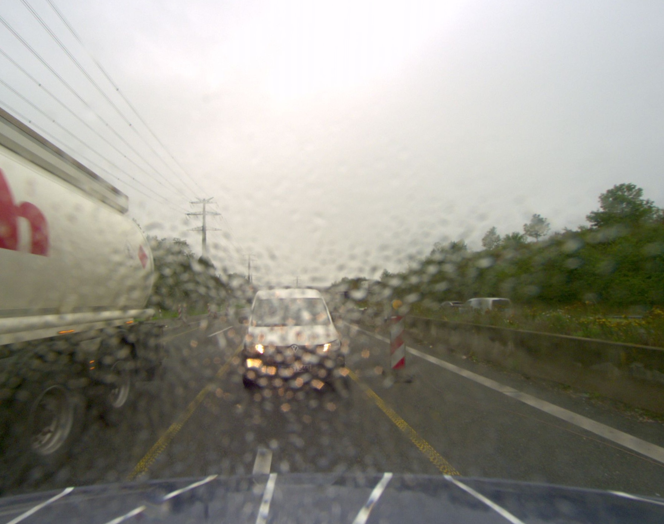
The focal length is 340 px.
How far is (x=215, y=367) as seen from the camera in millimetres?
7908

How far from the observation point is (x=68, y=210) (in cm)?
345

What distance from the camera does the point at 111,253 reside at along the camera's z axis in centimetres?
404

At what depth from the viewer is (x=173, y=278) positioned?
4803 cm

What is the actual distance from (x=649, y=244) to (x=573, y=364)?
59420 mm

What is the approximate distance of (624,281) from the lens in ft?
153

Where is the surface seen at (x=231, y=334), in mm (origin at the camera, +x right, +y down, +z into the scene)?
(-5136, 3634, 15955)

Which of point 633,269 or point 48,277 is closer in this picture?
point 48,277

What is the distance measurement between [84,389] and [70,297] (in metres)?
1.03

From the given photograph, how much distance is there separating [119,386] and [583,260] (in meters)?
56.4

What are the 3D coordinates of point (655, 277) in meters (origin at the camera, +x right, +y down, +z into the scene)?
(35.22, 2.31, 45.33)

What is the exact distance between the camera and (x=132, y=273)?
458cm

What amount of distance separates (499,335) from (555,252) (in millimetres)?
57251

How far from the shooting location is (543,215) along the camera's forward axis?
78.5 m

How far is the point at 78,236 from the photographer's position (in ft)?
11.1

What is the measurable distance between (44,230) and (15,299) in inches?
29.4

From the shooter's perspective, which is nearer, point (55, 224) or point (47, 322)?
point (47, 322)

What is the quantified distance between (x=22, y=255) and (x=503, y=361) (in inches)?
326

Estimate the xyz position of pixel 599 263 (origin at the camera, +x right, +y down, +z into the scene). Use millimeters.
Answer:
(31516, 765, 48318)

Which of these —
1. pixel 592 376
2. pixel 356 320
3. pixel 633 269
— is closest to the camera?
pixel 592 376

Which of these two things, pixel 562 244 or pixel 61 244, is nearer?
pixel 61 244

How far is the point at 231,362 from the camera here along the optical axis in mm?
8686

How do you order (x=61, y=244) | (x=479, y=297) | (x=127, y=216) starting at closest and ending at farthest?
(x=61, y=244) < (x=127, y=216) < (x=479, y=297)
